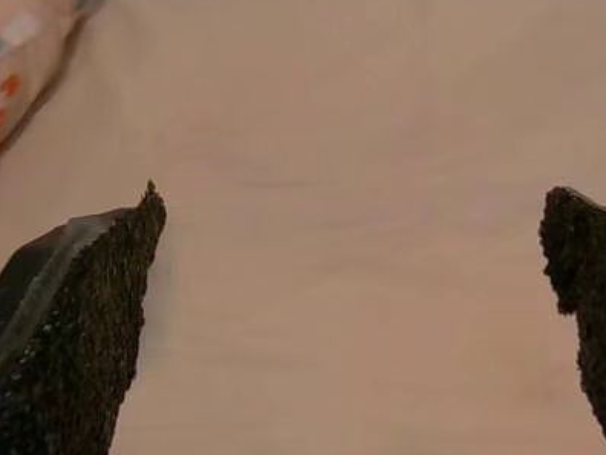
Pixel [452, 207] or pixel [127, 360]: which one is nearer the camera?
Answer:
Pixel [127, 360].
What's the camera's distance to pixel [449, 219], in mm? Roughly is fine.
Answer:
419 millimetres.
Estimate the true distance between pixel [311, 448] and pixel [357, 343]. Give it in mm. Roughly is fine.
Answer:
65 millimetres.
